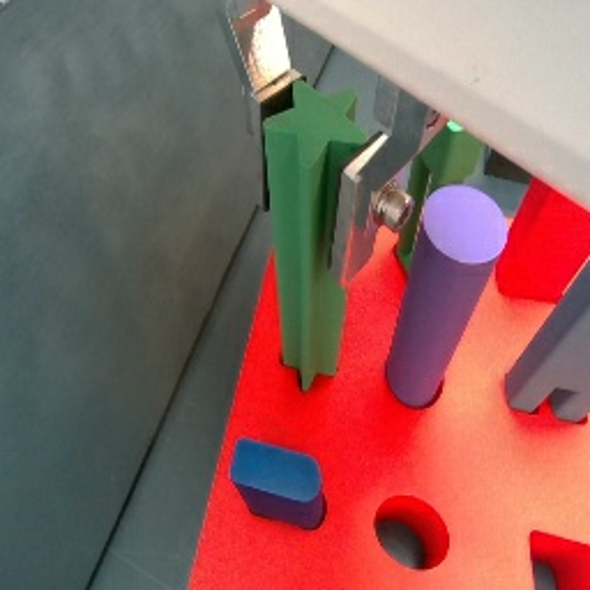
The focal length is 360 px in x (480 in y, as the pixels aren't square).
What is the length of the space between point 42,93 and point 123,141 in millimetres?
54

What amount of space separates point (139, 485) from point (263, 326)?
4.84 inches

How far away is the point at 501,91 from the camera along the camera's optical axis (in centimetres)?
6.1

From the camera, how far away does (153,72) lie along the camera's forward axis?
299mm

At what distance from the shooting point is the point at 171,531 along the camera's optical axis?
23.8 centimetres

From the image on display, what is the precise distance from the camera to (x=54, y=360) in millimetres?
226

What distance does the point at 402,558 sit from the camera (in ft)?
0.715

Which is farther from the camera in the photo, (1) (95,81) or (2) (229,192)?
(2) (229,192)

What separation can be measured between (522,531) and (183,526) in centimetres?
19.9

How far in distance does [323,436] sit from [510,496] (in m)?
0.101

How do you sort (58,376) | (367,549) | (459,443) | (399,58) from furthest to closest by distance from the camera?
(58,376)
(459,443)
(367,549)
(399,58)

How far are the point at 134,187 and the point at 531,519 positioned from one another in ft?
0.982

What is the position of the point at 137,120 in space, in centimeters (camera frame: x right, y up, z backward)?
(-11.9, 10.5, -28.4)

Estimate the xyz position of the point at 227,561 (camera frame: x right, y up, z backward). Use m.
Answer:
(-0.031, -0.102, -0.184)

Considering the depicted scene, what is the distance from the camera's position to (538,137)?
0.059 m

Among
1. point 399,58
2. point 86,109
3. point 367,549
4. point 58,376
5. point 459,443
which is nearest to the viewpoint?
point 399,58

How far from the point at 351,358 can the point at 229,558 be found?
11.1 centimetres

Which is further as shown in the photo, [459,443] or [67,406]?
[67,406]

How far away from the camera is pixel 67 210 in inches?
9.57

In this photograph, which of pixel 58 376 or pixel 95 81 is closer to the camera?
pixel 58 376

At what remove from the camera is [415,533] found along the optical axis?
216 mm

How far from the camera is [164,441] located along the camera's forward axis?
0.265m

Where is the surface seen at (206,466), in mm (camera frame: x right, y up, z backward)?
(-58, -90, -255)
